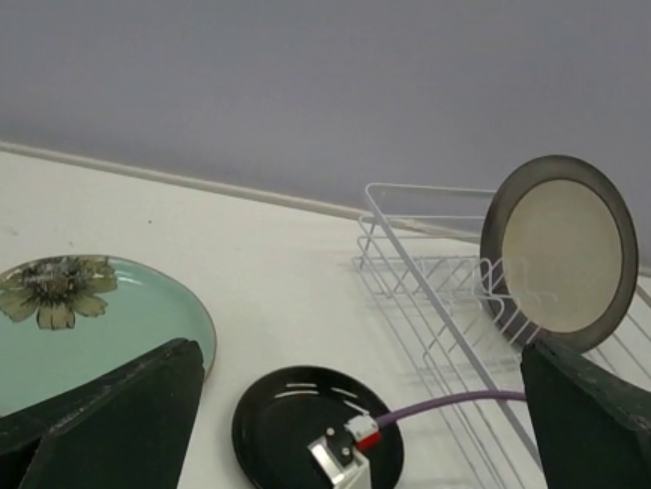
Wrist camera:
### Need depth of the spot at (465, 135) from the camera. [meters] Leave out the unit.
0.766

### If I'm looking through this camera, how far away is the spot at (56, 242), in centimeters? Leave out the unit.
59.9

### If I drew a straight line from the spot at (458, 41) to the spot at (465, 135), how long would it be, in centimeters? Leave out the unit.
12.7

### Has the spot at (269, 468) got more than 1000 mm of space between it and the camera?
no

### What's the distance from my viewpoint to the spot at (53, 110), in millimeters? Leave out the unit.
700

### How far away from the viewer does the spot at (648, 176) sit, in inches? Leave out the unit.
32.9

